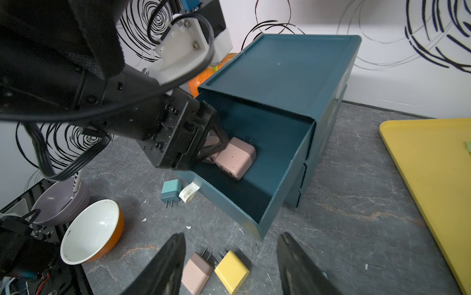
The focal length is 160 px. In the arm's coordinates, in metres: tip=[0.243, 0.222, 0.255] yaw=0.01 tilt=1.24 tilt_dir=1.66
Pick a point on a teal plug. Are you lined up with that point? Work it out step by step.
Teal plug: at (172, 185)
Going straight down, the gripper lands at: (264, 290)
Offset right in the image: about -0.197 m
Offset up in the image: about 0.183 m
Image right, in the arm's axes = (cos(yaw), sin(yaw)) = (cos(0.01), sin(0.01)) = (1.000, 0.010)
Image up, in the arm's axes = (-sin(yaw), cos(yaw)) = (-0.010, 1.000)
Move = offset right * image right + offset up * image up = -0.197 * (1.000, 0.010) + 0.183 * (-0.010, 1.000) = (-0.199, 0.181) m
Target = tip + move = (0.243, 0.222) + (-0.199, 0.181) = (0.044, 0.403) m
Distance to move = sqrt((-0.199)^2 + 0.181^2) = 0.269 m
Lined up (within 0.02 m)? 0.269 >= 0.02, so no
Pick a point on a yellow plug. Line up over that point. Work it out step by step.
Yellow plug: at (231, 271)
Going straight down, the gripper lands at: (264, 290)
Offset right in the image: about -0.050 m
Offset up in the image: about 0.020 m
Image right, in the arm's axes = (cos(yaw), sin(yaw)) = (cos(0.01), sin(0.01)) = (1.000, 0.010)
Image up, in the arm's axes = (-sin(yaw), cos(yaw)) = (-0.010, 1.000)
Move = offset right * image right + offset up * image up = -0.050 * (1.000, 0.010) + 0.020 * (-0.010, 1.000) = (-0.050, 0.019) m
Target = tip + move = (0.243, 0.222) + (-0.050, 0.019) = (0.193, 0.241) m
Distance to move = sqrt((-0.050)^2 + 0.019^2) = 0.053 m
Lined up before the move (within 0.02 m)? 0.053 >= 0.02, so no
